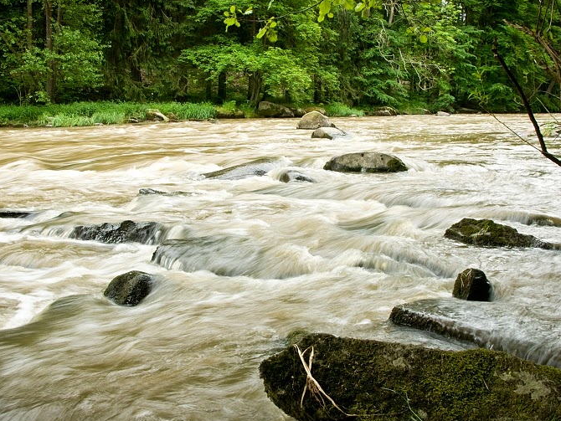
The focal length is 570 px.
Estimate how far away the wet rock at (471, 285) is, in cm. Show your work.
Edge pixels: (452, 289), (491, 288)
Physical size ≈ 27.3 cm
Apparent size = √((491 − 452)² + (289 − 288)²) = 39 px
Depth = focal length × physical size / apparent size = 570 × 27.3 / 39 = 399.0 cm
